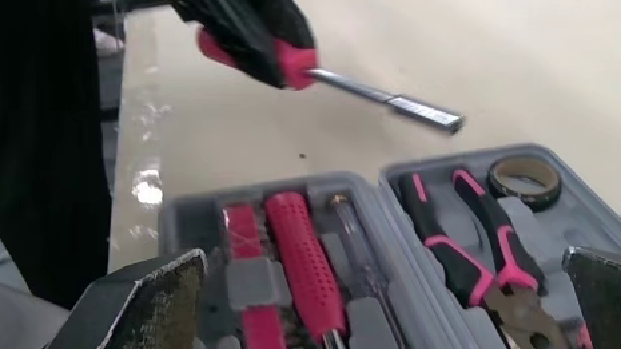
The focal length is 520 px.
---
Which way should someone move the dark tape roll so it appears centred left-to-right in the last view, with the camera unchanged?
Left
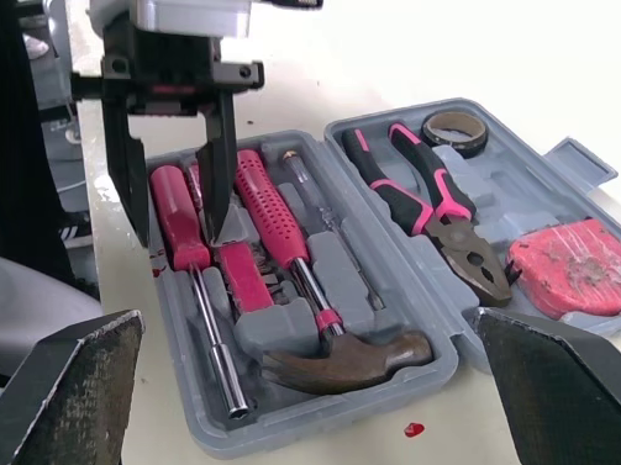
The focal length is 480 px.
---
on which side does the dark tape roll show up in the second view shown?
Right
